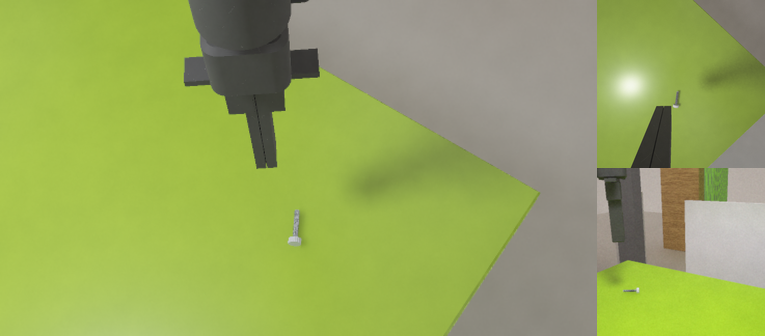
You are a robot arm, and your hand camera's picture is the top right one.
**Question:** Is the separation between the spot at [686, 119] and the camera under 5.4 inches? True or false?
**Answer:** false

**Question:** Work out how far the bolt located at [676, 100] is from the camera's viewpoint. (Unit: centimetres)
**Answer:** It's about 24.1 centimetres away.

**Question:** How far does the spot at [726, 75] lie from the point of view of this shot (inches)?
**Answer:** Around 9.6 inches.

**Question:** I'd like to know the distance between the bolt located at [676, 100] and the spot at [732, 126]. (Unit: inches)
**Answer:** I'd say 5.3 inches.

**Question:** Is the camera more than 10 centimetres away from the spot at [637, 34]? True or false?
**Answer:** true

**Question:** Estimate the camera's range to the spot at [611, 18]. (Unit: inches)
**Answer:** It's 8.6 inches away.

